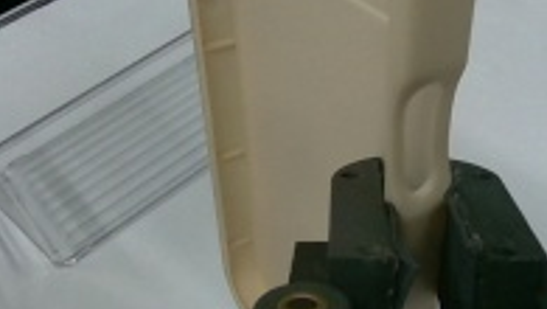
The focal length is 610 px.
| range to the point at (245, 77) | 134 millimeters |
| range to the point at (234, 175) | 159 millimeters |
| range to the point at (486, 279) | 67 millimeters |
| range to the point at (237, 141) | 150 millimeters |
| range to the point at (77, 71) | 408 millimeters |
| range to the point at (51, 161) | 349 millimeters |
